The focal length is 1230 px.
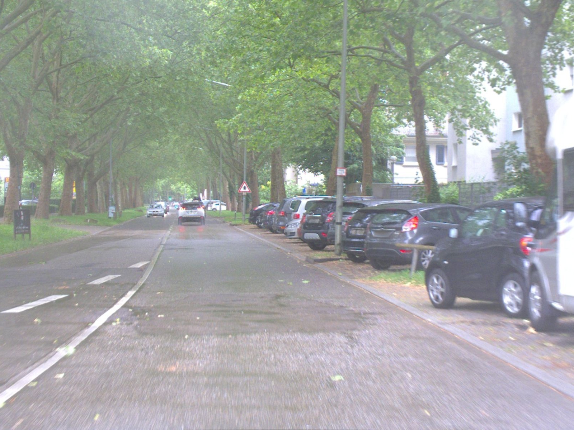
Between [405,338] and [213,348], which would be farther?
[405,338]

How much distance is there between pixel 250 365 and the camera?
38.1 feet

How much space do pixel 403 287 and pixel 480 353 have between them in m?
9.39

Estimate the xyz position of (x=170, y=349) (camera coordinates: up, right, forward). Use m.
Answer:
(-1.41, -1.23, 13.00)

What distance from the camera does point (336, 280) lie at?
80.6 feet

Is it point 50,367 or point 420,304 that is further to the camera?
point 420,304

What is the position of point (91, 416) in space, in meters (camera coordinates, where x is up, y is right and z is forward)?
(-1.44, -1.41, 8.85)

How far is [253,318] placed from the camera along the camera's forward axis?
16.2m

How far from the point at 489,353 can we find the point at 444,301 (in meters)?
4.78

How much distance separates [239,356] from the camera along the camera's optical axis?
12.4 meters

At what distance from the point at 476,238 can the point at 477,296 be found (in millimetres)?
807

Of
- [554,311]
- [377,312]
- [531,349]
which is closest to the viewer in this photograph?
[531,349]

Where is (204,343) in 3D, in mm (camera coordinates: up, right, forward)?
(-1411, -906, 13530)

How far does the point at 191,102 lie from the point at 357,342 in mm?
65242

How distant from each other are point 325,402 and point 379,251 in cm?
1739

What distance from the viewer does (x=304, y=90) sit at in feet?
191

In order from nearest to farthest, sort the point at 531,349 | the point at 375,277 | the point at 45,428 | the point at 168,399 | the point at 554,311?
the point at 45,428, the point at 168,399, the point at 531,349, the point at 554,311, the point at 375,277

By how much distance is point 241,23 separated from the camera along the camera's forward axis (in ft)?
161

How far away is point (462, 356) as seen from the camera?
1253 cm

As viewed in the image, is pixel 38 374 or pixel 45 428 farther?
pixel 38 374

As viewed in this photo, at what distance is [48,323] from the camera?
1577cm

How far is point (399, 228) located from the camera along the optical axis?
26049 millimetres

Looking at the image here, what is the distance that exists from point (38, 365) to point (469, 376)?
13.2 ft
